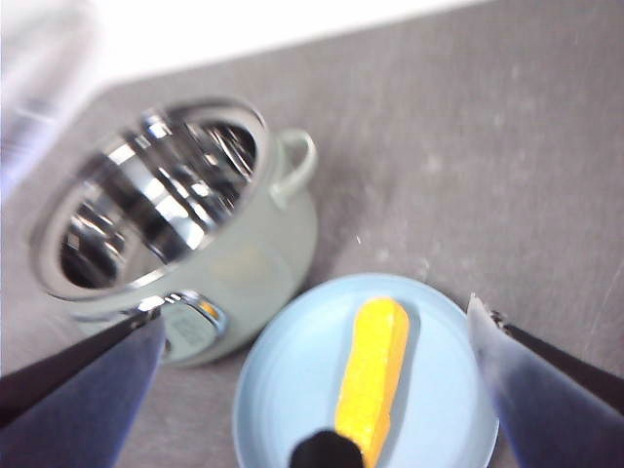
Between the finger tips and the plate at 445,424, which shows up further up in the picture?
the finger tips
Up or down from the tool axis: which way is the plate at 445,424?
down
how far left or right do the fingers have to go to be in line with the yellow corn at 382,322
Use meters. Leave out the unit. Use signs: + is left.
-0.048
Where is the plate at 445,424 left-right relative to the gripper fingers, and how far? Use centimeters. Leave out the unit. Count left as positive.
-8.7
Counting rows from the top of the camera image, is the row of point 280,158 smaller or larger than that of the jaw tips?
smaller
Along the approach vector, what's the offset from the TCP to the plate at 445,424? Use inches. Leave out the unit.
4.8
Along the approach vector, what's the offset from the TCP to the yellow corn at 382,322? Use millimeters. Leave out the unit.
172
